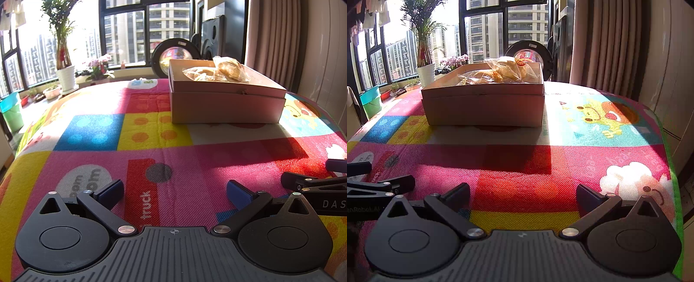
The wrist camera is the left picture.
> Which is the far one, the play mat located at [91, 132] or point [179, 33]?
Point [179, 33] is more distant.
> Tell me which of point [98, 71] and point [281, 139] sits nearer to the lens.
Point [281, 139] is nearer.
> Which of point [133, 53] and point [191, 217] is the camera farther from?
Point [133, 53] is more distant.
> What's the camera's distance to point [128, 19]?
Maybe 1.76 m.
> Tell me how far into the scene point [202, 13] sits, measured from the camera.
It's about 1.43 m away.
> Let me check the distance from point [191, 217] to the play mat located at [91, 132].
Best guess: 0.21 m.
